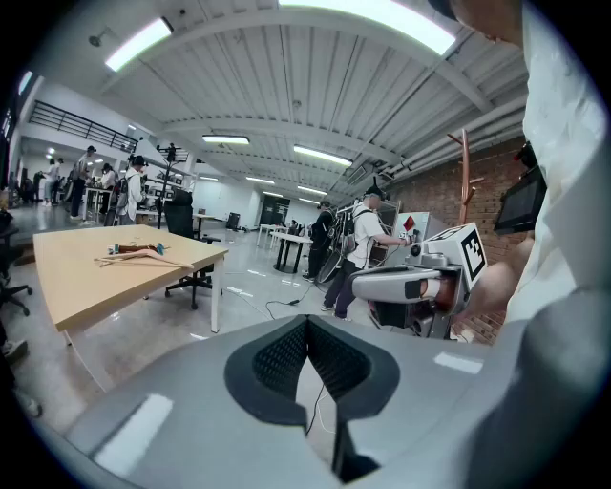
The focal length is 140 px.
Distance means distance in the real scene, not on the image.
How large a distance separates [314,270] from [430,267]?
8.726ft

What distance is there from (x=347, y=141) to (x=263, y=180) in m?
3.57

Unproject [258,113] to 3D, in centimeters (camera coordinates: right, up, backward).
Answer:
(-85.5, 239.6, -205.1)

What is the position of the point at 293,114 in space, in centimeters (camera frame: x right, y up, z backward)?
(-19.5, 223.7, -200.1)

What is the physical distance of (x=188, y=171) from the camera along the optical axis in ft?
11.93

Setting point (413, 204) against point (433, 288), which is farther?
point (413, 204)

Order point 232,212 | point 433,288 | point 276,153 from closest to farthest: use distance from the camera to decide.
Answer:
1. point 433,288
2. point 276,153
3. point 232,212

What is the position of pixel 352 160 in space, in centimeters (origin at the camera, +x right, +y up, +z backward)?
(95.7, 165.2, -258.5)

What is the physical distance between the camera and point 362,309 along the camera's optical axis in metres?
2.04

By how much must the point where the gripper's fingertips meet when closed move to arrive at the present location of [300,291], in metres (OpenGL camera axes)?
(-0.083, -0.729, -2.155)

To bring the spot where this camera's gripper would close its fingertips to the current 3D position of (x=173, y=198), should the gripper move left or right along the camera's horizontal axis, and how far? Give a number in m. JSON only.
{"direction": "left", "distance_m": 1.313}

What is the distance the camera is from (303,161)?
4022mm

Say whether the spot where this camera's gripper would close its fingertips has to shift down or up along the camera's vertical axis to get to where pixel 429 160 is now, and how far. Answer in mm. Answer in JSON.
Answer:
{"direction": "up", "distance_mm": 1308}

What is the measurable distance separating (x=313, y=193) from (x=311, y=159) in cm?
159.2

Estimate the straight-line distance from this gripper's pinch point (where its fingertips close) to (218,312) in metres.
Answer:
1.29

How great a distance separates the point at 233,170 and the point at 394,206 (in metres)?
5.38

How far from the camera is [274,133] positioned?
2691 millimetres

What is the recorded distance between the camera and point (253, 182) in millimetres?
4852

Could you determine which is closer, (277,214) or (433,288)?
(433,288)

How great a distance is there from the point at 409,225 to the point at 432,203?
0.86 meters

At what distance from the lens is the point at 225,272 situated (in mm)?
2257

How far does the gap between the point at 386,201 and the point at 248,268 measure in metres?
3.01

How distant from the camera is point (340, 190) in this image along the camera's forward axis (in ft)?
16.62

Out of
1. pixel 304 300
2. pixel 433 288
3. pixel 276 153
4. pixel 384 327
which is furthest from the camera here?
pixel 276 153

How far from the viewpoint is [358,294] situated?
0.495 ft

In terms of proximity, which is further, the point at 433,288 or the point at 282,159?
the point at 282,159

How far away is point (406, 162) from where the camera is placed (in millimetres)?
1949
